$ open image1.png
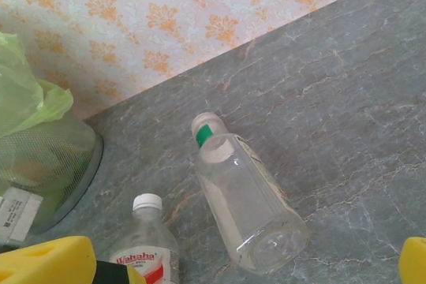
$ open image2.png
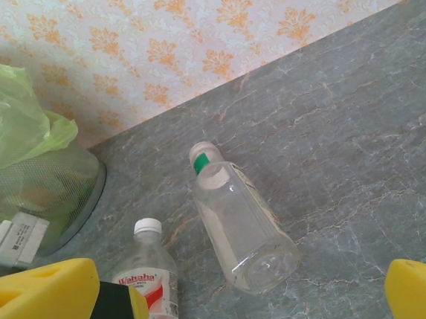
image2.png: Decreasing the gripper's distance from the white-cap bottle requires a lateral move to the left.
